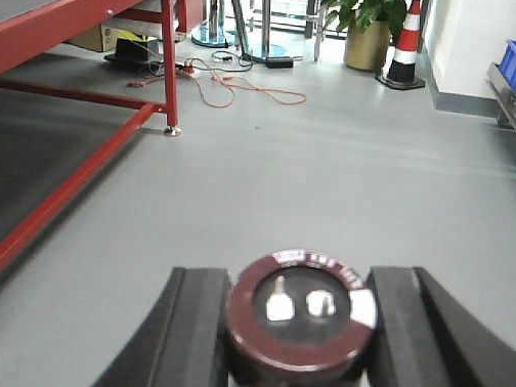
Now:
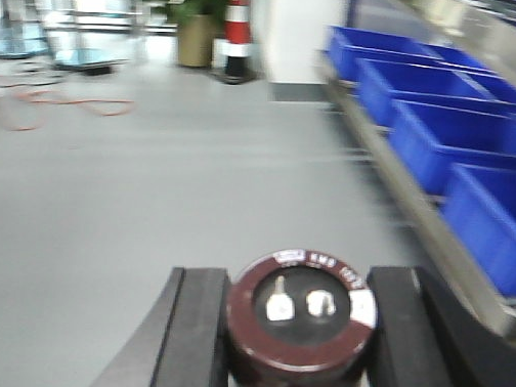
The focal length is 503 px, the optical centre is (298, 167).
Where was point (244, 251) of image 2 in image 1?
[389, 241]
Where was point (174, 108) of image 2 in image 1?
[340, 104]
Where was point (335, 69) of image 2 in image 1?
[508, 83]
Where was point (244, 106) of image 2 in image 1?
[406, 111]
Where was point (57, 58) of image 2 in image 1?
[247, 51]
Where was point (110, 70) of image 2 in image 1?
[289, 65]
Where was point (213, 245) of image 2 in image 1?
[361, 230]
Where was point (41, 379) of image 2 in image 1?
hidden
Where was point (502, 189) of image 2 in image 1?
out of view
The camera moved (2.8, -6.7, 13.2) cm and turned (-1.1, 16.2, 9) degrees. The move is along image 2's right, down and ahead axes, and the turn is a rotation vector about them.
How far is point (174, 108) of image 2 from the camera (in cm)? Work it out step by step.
In image 1: (340, 104)
Lens distortion: small
Corrected for the turn = (340, 104) rotated by (1.1, -16.2, -9) degrees = (185, 98)
Parallax in x = 185 − 174 = 11 px
Pixels from centre = 185 − 298 = -113 px
Depth = (focal length × move right − pixels from centre × move ahead) / parallax = (503 × 2.8 − (-113) × 13.2) / 11 = (1408.4 − (-1491.6)) / 11 = 2900 / 11 = 263.6 cm
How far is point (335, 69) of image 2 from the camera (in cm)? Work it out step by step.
In image 1: (508, 83)
Lens distortion: small
Corrected for the turn = (508, 83) rotated by (1.1, -16.2, -9) degrees = (341, 60)
Parallax in y = 60 − 69 = -9 px, too small to triangulate
Depth by eye ≈ 237.0 cm
